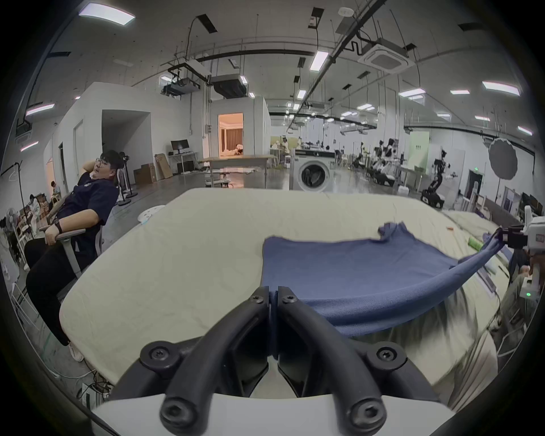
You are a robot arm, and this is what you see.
1. Can you see whether the spot at pixel 208,114 or the spot at pixel 194,238 is farther from the camera? Format: JSON
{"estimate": "spot at pixel 208,114"}
2. Need depth of the spot at pixel 175,95 from the camera. [m] Format: JSON
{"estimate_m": 4.3}
3. Which is closer to the camera if you compare the spot at pixel 131,243 and the spot at pixel 162,123? Format: JSON
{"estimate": "spot at pixel 131,243"}
4. I need the actual distance from the spot at pixel 208,114 to the spot at pixel 175,95, not the on-screen one. [m] Format: JSON
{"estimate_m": 1.7}
5. what is distance of the spot at pixel 336,137 to the camera
[m] Format: JSON
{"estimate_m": 7.1}
6. Range to the spot at pixel 327,119? [m] Format: JSON
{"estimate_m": 6.7}
7. dist the spot at pixel 336,137 to the spot at pixel 131,243? [m] Format: JSON
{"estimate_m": 8.7}
